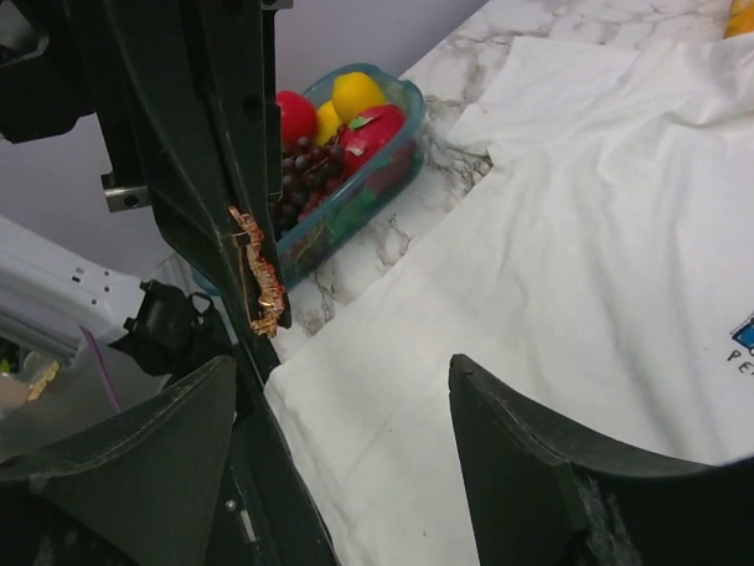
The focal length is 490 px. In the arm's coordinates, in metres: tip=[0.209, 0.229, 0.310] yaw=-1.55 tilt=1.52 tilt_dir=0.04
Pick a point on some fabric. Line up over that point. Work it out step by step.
Fabric: at (587, 273)
Going straight down, the gripper lands at: (532, 537)
Gap right in the image ≈ 0.095 m
Gap up in the image ≈ 0.209 m
Image right, in the arm's axes = (cos(yaw), sin(yaw)) = (cos(-1.55), sin(-1.55)) = (0.021, -1.000)
Image up, in the arm's axes = (-sin(yaw), cos(yaw)) = (1.000, 0.021)
Move = gap right × image right + gap up × image up = 0.095 × (0.021, -1.000) + 0.209 × (1.000, 0.021) = (0.211, -0.091) m
Goal = tip + move = (0.209, 0.229) + (0.211, -0.091) = (0.420, 0.138) m
Distance to move = √(0.211² + (-0.091)²) = 0.230 m
Lined up already (within 0.02 m)? 0.230 ≥ 0.02, so no
